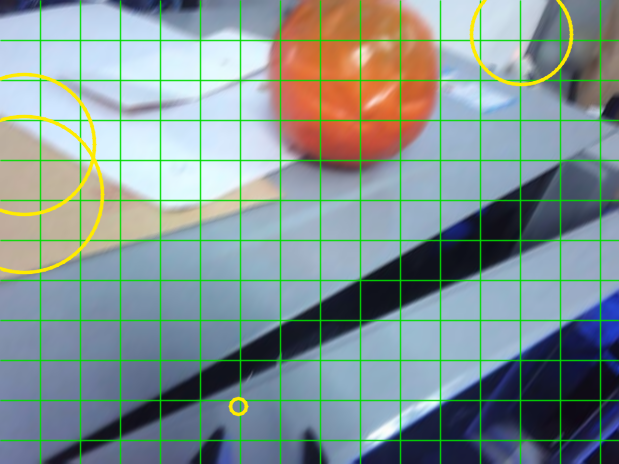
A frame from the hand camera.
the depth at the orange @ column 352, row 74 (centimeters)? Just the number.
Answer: 18.7
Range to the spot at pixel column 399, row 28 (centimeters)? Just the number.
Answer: 18.9
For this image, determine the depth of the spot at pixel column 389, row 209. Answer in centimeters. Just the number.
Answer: 21.2
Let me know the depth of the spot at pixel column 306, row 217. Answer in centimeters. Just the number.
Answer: 19.6
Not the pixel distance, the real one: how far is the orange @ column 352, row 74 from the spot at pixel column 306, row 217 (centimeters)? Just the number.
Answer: 5.8
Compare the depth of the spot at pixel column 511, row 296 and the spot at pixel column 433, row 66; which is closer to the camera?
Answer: spot at pixel column 511, row 296
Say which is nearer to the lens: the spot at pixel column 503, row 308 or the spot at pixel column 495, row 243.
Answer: spot at pixel column 503, row 308
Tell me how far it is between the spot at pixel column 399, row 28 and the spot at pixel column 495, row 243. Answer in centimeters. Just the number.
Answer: 17.2
